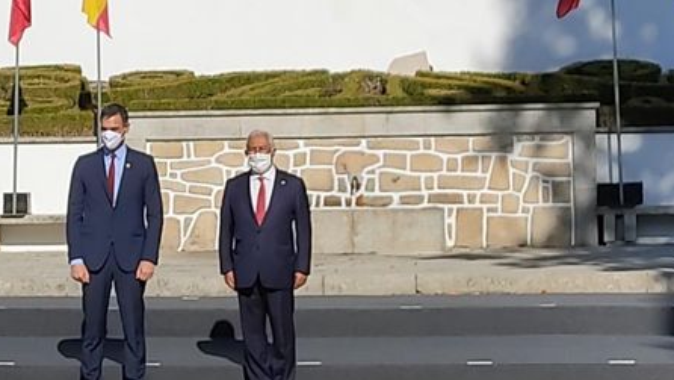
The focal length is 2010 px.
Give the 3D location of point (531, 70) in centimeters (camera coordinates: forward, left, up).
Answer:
(2498, -240, 148)

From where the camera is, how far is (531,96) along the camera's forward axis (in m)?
20.6

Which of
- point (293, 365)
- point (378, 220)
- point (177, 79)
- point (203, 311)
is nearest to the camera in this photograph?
point (293, 365)

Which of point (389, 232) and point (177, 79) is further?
point (177, 79)

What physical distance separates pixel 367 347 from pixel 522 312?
1.15 m

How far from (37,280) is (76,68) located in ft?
30.3

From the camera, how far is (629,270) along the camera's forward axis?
15.4m

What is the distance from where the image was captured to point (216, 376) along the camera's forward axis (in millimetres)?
11925

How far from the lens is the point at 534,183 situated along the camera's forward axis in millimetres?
18723

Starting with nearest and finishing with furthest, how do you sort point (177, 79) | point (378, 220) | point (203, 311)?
1. point (203, 311)
2. point (378, 220)
3. point (177, 79)

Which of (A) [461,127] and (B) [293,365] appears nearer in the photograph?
(B) [293,365]

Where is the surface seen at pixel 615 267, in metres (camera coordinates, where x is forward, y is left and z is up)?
(15.98, -2.20, -0.61)

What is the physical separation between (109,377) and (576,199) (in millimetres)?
7419

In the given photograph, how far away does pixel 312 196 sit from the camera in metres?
19.1

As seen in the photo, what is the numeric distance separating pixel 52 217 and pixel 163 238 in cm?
118

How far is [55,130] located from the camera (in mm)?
20652

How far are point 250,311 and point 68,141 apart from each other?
9.12 meters

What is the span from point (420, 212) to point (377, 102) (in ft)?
6.49

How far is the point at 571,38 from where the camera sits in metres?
25.0

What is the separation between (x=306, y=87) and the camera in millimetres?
22888

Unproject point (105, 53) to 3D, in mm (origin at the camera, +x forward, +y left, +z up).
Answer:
(25492, 2956, 1734)

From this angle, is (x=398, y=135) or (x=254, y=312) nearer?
(x=254, y=312)

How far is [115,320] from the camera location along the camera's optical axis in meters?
14.5
